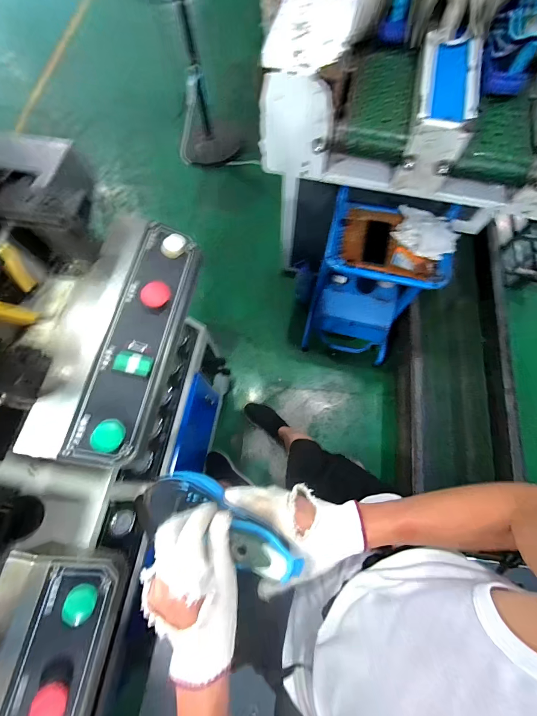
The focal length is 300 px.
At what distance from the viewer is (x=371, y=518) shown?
0.406 metres

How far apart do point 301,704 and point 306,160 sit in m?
0.982

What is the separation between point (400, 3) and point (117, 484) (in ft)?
3.930

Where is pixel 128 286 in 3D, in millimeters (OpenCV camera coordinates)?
(-236, -120, 504)

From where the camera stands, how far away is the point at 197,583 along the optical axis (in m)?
0.286

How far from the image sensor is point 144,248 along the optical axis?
0.531m

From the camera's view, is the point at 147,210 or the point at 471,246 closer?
the point at 471,246

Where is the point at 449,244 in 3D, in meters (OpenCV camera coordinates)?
(0.553, -0.346, 0.914)

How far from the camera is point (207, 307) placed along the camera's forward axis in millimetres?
1483

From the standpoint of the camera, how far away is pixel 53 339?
0.474 m

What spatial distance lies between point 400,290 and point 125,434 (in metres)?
1.181

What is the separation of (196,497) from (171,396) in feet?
1.293

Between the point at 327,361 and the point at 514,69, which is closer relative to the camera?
the point at 514,69

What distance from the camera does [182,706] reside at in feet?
0.958

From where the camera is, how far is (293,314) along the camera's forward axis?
1.443 metres

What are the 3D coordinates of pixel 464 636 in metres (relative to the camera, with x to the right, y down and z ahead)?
(0.138, 0.196, 0.211)

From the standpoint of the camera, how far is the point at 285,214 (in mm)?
1203

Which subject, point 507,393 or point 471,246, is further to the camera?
point 471,246

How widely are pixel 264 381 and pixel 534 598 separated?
4.032ft

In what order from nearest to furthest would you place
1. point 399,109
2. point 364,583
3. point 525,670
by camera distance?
1. point 525,670
2. point 364,583
3. point 399,109

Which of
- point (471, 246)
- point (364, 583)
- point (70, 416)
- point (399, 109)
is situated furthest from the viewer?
point (471, 246)

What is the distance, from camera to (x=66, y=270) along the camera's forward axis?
1.655 ft

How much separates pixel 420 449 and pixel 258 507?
909 mm
